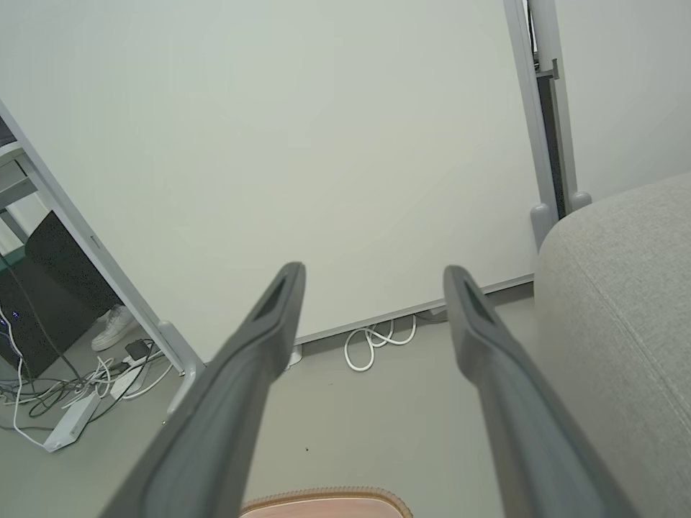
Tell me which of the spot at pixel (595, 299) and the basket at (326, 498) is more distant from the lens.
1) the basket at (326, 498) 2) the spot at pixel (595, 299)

1)

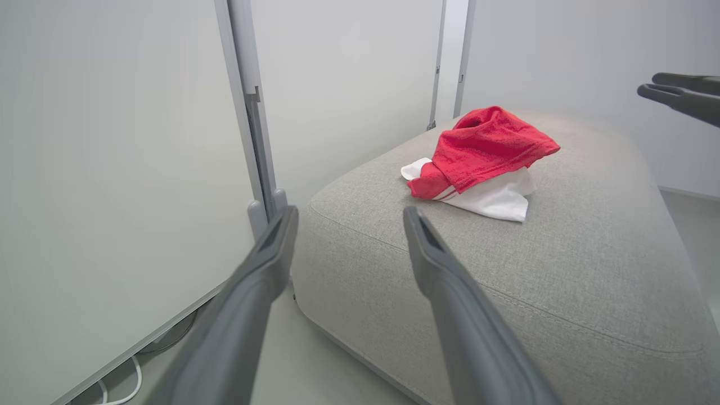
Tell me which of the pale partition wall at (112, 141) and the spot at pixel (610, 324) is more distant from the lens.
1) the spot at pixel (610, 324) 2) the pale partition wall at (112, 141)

2)

